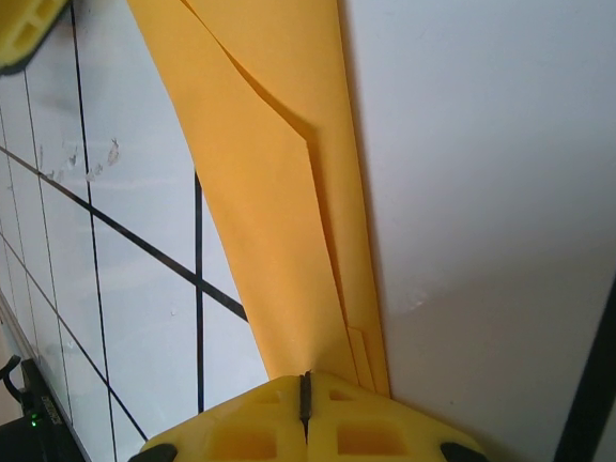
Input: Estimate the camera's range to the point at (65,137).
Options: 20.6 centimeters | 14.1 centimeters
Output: 20.6 centimeters
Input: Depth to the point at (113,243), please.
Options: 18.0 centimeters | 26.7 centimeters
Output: 18.0 centimeters
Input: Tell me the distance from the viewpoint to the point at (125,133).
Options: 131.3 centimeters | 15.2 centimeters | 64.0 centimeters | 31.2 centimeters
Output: 15.2 centimeters
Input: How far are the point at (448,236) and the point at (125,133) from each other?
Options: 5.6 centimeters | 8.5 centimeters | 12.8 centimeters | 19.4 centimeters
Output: 12.8 centimeters
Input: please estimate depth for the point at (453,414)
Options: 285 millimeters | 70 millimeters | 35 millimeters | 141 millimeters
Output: 70 millimeters
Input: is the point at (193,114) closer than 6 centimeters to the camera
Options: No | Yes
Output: No
